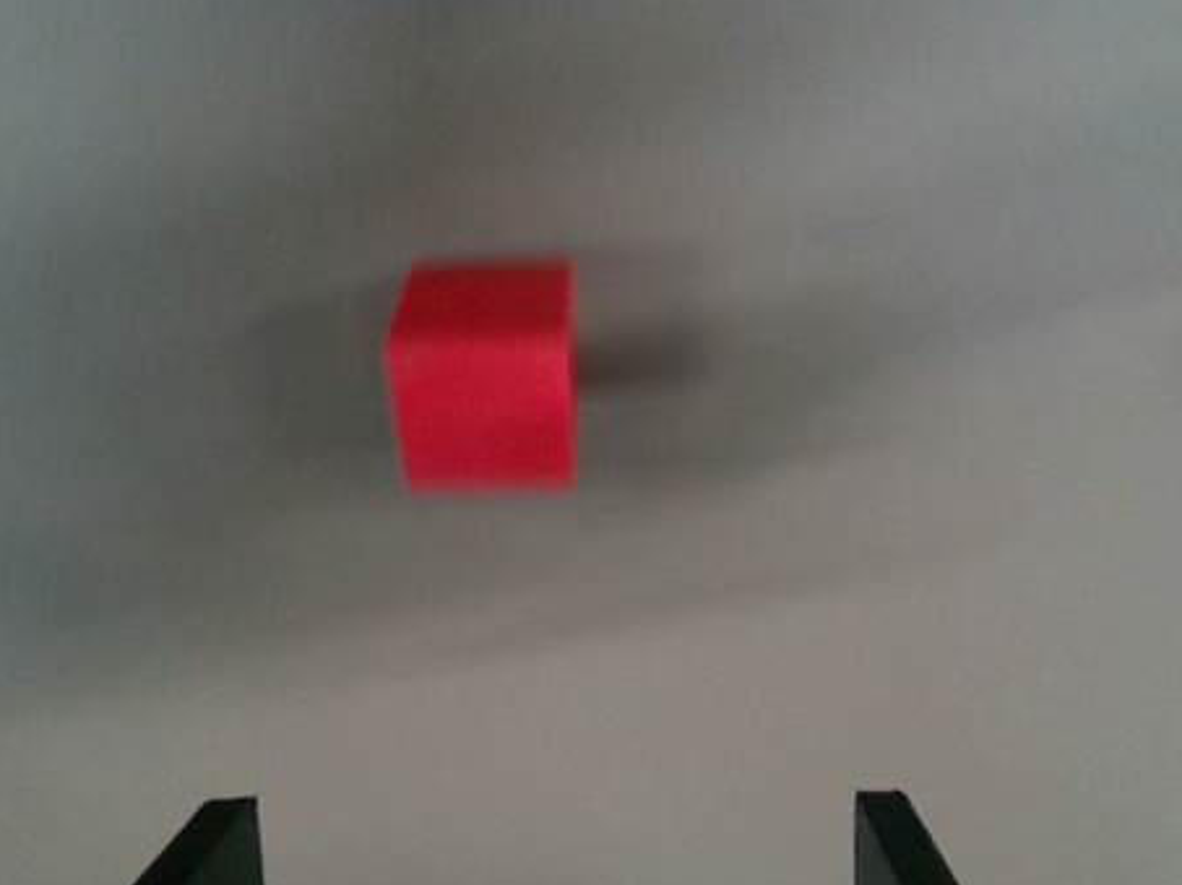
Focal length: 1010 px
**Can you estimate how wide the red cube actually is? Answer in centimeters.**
Around 3.6 cm

